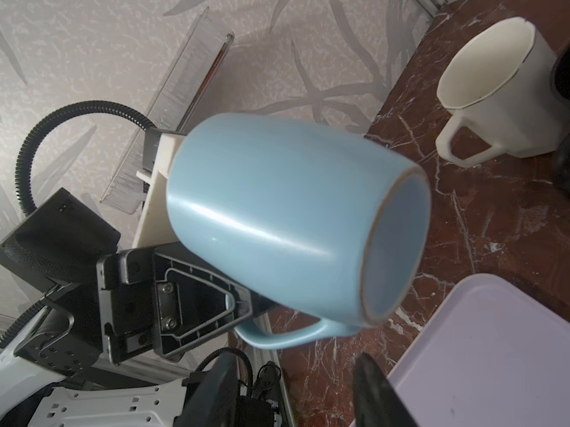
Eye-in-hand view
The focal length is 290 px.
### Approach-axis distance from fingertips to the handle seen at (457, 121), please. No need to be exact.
21 centimetres

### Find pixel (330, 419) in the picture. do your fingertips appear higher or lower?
higher

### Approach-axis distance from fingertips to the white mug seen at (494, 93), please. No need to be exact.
19 centimetres

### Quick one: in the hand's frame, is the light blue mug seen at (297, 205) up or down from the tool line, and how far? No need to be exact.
up 4 centimetres

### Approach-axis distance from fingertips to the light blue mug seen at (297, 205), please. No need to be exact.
3 centimetres

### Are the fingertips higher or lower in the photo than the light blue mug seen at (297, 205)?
lower

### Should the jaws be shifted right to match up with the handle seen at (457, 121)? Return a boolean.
true

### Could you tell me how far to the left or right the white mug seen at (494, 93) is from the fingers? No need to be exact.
right 17 centimetres

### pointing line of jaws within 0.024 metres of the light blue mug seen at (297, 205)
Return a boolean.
false

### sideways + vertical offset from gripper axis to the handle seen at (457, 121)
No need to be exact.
right 16 centimetres, then up 3 centimetres

